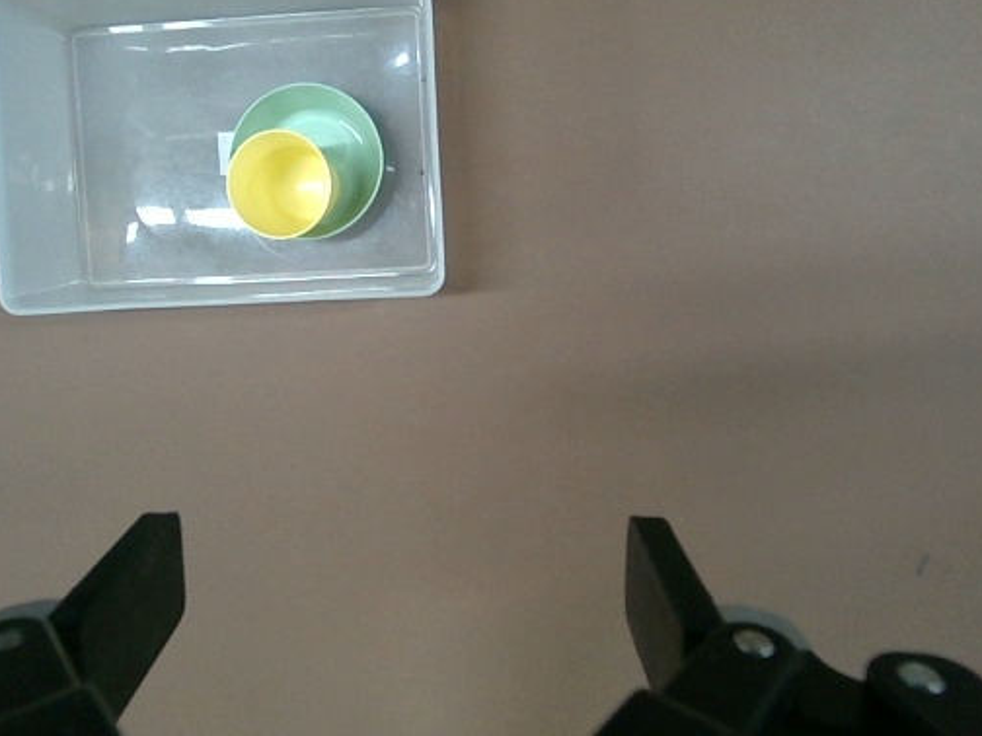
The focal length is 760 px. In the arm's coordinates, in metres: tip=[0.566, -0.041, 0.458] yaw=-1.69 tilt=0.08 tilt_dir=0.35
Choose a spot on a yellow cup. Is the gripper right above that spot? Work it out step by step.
Yellow cup: pixel (279, 180)
Spot straight below the gripper: (463, 345)
Gap right in the image ≈ -0.125 m
Gap up in the image ≈ 0.129 m
Image right, in the arm's axes = (cos(yaw), sin(yaw)) = (cos(-1.69), sin(-1.69)) = (-0.119, -0.993)
Image up, in the arm's axes = (-sin(yaw), cos(yaw)) = (0.993, -0.119)
Move = gap right × image right + gap up × image up = -0.125 × (-0.119, -0.993) + 0.129 × (0.993, -0.119) = (0.143, 0.109) m
Goal = tip + move = (0.566, -0.041) + (0.143, 0.109) = (0.709, 0.068) m
Length of the move = √(0.143² + 0.109²) = 0.180 m
Lined up (within 0.02 m)? 0.180 ≥ 0.02, so no
